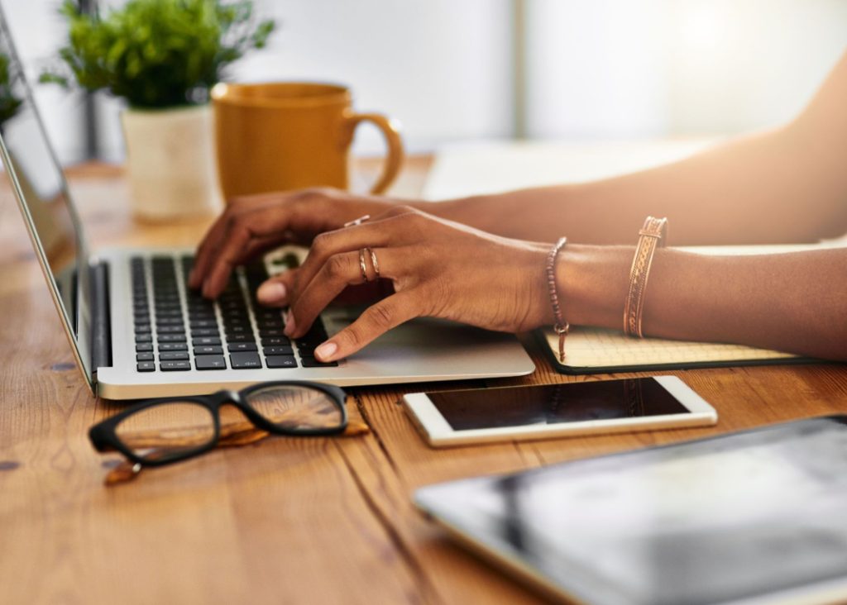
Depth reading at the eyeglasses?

roughly 28.0 inches

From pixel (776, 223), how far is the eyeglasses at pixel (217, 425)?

roughly 17.6 inches

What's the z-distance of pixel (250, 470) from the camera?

roughly 28.0 inches

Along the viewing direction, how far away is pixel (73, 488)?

roughly 27.8 inches

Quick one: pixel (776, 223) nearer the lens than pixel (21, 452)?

nope

